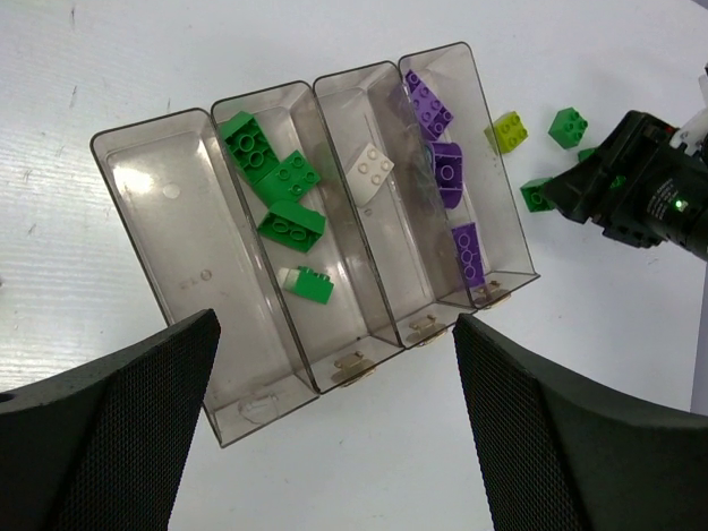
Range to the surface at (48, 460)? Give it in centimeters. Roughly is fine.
7 cm.
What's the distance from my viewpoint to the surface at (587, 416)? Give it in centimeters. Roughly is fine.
7 cm.
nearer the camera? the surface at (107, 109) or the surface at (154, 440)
The surface at (154, 440).
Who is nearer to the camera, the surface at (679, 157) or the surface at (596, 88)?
The surface at (679, 157).
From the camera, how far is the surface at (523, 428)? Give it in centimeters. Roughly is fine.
9 cm.
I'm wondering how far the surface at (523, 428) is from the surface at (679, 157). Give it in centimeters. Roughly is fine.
35 cm.
